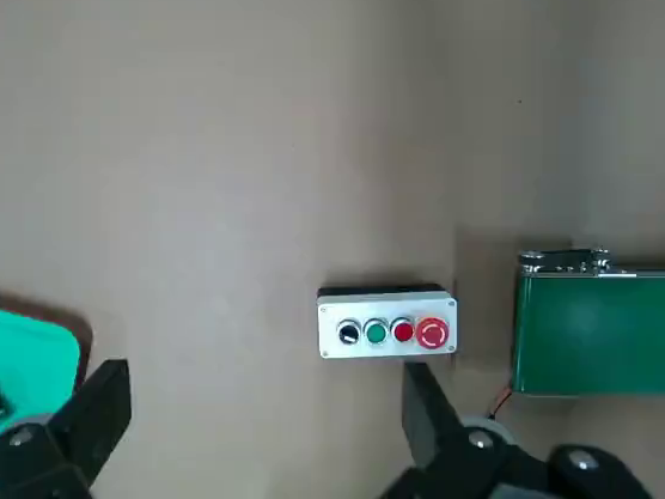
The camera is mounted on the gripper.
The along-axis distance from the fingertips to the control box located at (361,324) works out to 15.9 inches.
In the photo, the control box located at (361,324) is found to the right of the gripper.
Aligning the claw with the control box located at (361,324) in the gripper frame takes 3.3 inches right and 5.2 inches down.
